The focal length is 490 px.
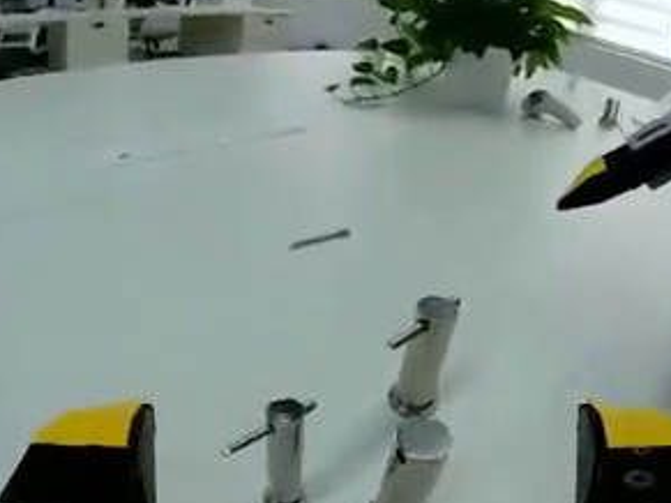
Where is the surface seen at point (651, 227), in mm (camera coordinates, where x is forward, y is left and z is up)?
(490, -371, 20)

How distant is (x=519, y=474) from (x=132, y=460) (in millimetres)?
196

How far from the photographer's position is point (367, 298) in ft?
1.096

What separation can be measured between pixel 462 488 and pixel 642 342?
19.8 centimetres

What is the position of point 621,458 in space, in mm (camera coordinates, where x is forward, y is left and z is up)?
(77, -54, -42)

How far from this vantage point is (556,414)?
0.247m

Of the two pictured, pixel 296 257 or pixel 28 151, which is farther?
pixel 28 151

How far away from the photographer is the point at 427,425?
16.0cm

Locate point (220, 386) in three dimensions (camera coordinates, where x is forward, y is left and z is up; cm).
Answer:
(25.0, 6.1, -7.3)

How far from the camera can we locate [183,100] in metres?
0.740

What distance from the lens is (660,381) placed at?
26.9 centimetres

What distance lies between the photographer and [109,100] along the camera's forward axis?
0.716 m

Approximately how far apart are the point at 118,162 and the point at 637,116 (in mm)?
1312

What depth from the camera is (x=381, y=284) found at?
1.150 ft

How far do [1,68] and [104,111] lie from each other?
4299 mm

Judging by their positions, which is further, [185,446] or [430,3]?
[430,3]

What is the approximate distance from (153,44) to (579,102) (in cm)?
417.7

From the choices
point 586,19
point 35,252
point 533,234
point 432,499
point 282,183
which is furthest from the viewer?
point 586,19

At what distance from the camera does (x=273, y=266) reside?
14.07 inches

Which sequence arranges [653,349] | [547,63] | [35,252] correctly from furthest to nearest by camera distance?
[547,63] → [35,252] → [653,349]

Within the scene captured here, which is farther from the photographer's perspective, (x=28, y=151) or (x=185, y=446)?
(x=28, y=151)

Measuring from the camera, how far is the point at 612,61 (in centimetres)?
202.0

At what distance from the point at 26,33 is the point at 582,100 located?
4.487 metres
